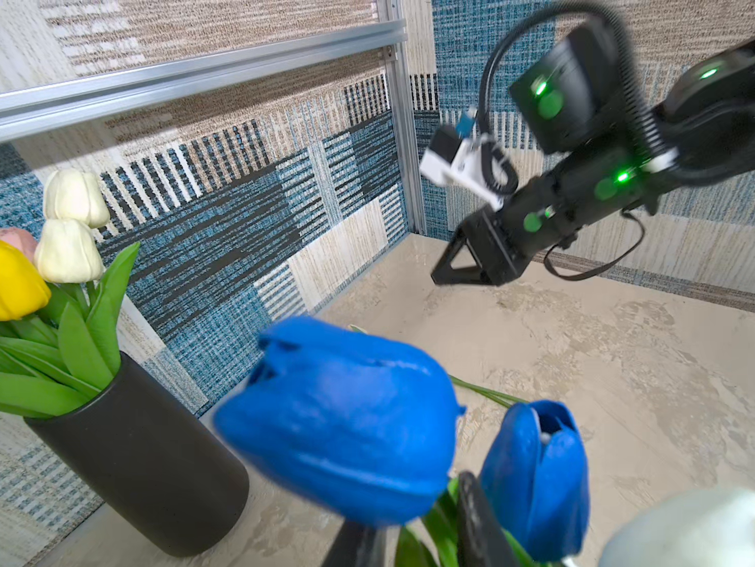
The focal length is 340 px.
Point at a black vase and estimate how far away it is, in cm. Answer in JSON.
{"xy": [135, 444], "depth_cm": 28.4}
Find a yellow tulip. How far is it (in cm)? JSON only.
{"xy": [19, 289], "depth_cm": 20.9}
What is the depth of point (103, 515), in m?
0.41
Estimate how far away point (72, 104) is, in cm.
30.8
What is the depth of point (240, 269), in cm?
53.4
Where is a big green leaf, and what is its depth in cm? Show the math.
Location: (84, 361)
Endpoints: (61, 318), (97, 388)
Apparent span = √((97 - 61)² + (388 - 318)²) = 79 px
Actual span ≈ 6.0 cm
Distance from the camera = focal length · actual span / apparent span = 340 · 6.0 / 79 = 25.8 cm
